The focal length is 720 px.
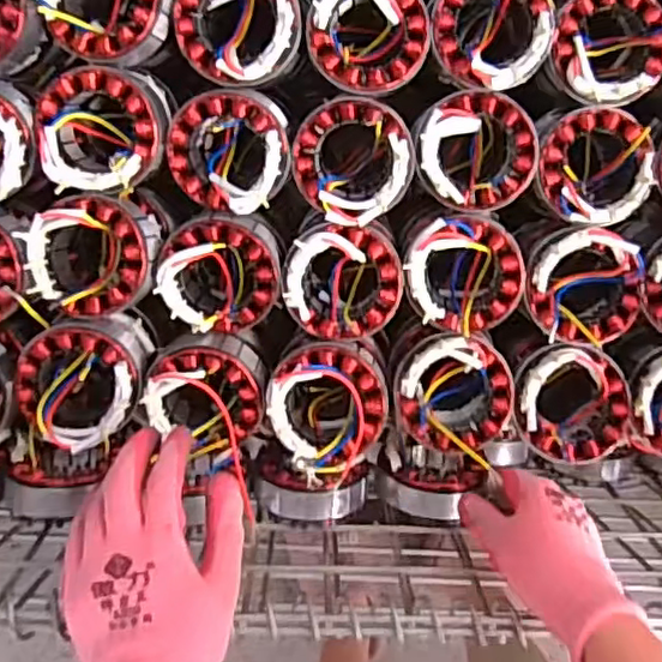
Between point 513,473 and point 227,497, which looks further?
point 513,473

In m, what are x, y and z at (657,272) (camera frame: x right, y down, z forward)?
(0.244, -0.044, 0.524)

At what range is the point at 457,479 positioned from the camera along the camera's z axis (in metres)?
0.555

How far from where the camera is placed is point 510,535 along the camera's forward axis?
47.1 cm

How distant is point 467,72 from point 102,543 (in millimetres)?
379

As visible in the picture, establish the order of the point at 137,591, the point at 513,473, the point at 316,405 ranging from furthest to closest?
1. the point at 316,405
2. the point at 513,473
3. the point at 137,591

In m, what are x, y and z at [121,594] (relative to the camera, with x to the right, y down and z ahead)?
(-0.113, 0.140, 0.428)

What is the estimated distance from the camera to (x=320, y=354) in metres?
0.532

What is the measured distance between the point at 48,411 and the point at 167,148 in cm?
20.5

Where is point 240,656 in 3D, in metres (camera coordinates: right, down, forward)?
(-0.116, 0.416, 1.032)

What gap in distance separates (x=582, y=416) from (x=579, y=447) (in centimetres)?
4.0

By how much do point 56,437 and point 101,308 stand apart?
9.2 cm

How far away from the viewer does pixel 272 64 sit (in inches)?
18.76

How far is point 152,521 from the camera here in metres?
0.438

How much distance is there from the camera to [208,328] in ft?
1.754

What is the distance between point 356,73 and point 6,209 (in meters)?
0.275

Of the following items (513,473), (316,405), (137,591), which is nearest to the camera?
(137,591)

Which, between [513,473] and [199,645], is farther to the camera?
[513,473]

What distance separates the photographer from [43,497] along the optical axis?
536mm

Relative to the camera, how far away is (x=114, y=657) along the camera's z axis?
1.411 feet

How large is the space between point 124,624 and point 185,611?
33 millimetres

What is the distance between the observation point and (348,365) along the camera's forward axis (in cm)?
52.9
